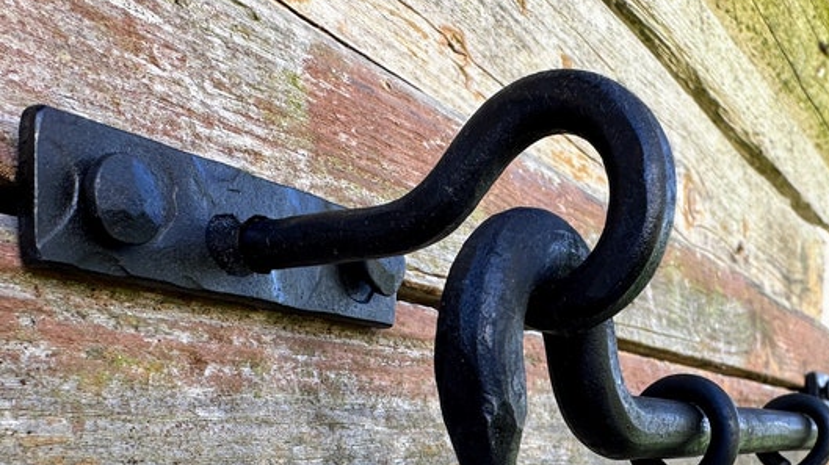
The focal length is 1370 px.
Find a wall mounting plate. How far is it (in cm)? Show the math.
Location: (171, 219)
Edges: (21, 166), (394, 298)
Span in the image = sqrt((394 - 21)**2 + (298 - 166)**2) = 396 px
Actual span ~ 9.3 cm
Distance = focal length * actual span / span in the image = 1370 * 9.3 / 396 = 32.2 cm
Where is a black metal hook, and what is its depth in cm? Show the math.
Location: (480, 171)
Edges: (213, 246), (674, 171)
Span in the image = sqrt((674 - 213)**2 + (246 - 171)**2) = 467 px
Actual span ~ 9.9 cm
Distance = focal length * actual span / span in the image = 1370 * 9.9 / 467 = 29.0 cm
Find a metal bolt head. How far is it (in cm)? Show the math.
Location: (126, 199)
Edges: (105, 155), (146, 241)
Span in the image = sqrt((146 - 105)**2 + (241 - 155)**2) = 95 px
Actual span ~ 2.2 cm
Distance = focal length * actual span / span in the image = 1370 * 2.2 / 95 = 31.7 cm
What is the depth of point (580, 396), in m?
0.315
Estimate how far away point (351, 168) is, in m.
0.403
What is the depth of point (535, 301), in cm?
29.1
